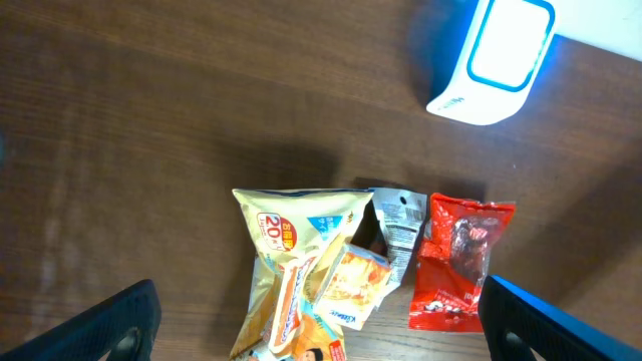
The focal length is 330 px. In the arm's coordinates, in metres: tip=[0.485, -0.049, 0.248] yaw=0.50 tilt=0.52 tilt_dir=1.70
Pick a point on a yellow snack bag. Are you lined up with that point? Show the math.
Yellow snack bag: at (302, 222)
Spot straight below the gripper: (274, 226)
Error right in the image ≈ 0.025 m
Error up in the image ≈ 0.004 m
Image right, in the arm's axes = (cos(yaw), sin(yaw)) = (cos(0.50), sin(0.50)) = (0.878, 0.479)
Image up, in the arm's axes = (-sin(yaw), cos(yaw)) = (-0.479, 0.878)
Move = error right * image right + error up * image up = 0.025 * (0.878, 0.479) + 0.004 * (-0.479, 0.878) = (0.020, 0.015) m
Goal = tip + move = (0.485, -0.049) + (0.020, 0.015) = (0.505, -0.034) m
Length of the move = sqrt(0.020^2 + 0.015^2) = 0.025 m
Lined up (within 0.02 m)? 0.025 >= 0.02, so no
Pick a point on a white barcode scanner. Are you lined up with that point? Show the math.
White barcode scanner: at (512, 30)
Spot straight below the gripper: (274, 226)
Error right in the image ≈ 0.226 m
Error up in the image ≈ 0.191 m
Image right, in the arm's axes = (cos(yaw), sin(yaw)) = (cos(0.50), sin(0.50)) = (0.878, 0.479)
Image up, in the arm's axes = (-sin(yaw), cos(yaw)) = (-0.479, 0.878)
Move = error right * image right + error up * image up = 0.226 * (0.878, 0.479) + 0.191 * (-0.479, 0.878) = (0.107, 0.276) m
Goal = tip + move = (0.485, -0.049) + (0.107, 0.276) = (0.592, 0.227) m
Length of the move = sqrt(0.107^2 + 0.276^2) = 0.296 m
Lined up (within 0.02 m)? 0.296 >= 0.02, so no
